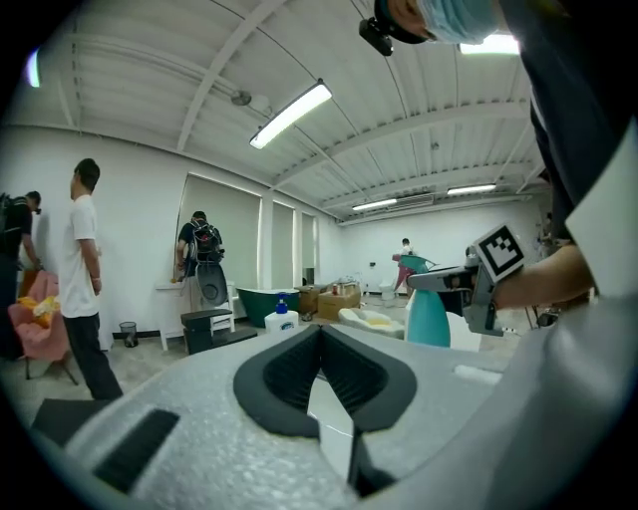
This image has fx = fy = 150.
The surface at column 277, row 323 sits 343 mm from the camera.
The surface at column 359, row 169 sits 2765 mm from the camera.
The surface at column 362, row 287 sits 4720 mm from the camera.
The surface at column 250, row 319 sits 2374 mm from the camera.
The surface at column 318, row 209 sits 4571 mm from the camera.
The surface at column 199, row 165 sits 1984 mm from the camera.
